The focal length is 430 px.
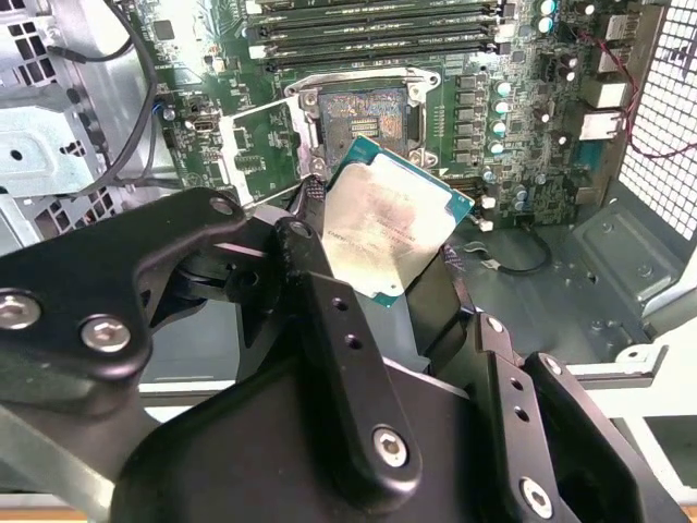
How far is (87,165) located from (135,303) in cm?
20.9

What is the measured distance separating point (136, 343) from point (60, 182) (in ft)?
0.744

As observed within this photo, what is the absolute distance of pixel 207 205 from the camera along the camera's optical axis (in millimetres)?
98

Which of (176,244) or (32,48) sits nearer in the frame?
(176,244)

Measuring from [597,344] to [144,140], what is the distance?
333 mm

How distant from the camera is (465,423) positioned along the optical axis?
0.269 feet

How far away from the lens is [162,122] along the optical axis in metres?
0.303

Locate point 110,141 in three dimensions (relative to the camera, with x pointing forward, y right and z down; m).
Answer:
(0.323, -0.178, -0.089)

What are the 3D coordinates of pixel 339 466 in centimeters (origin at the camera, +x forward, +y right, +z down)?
(6.1, -0.1, 2.9)

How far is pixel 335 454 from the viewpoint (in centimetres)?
6.3

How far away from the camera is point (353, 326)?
8.2cm

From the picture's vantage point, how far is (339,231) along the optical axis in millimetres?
142

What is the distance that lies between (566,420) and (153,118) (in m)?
0.300

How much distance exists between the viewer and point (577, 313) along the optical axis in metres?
0.265

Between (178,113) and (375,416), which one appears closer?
(375,416)

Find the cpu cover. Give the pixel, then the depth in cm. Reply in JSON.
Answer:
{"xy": [260, 141], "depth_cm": 30.9}

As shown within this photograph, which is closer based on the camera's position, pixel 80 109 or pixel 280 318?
pixel 280 318

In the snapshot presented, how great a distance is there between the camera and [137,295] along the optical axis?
0.070 metres
